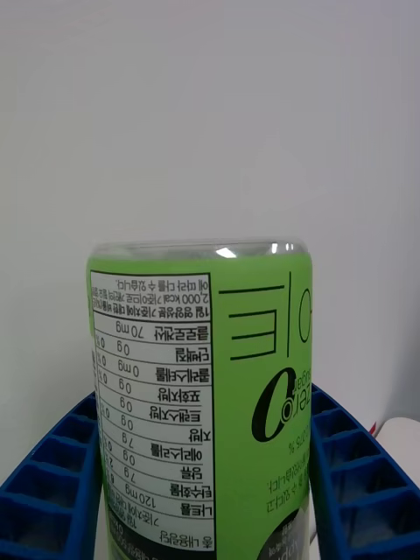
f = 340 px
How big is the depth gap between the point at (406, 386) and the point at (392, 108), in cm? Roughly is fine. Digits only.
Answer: 25
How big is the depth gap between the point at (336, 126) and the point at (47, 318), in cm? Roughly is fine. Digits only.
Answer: 12
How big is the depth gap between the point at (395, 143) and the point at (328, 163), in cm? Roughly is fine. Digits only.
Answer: 8
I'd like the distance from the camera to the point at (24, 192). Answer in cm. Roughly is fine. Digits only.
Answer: 15
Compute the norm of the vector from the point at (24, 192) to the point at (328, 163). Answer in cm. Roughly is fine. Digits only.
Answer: 24
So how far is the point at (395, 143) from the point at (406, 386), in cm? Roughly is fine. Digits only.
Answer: 43
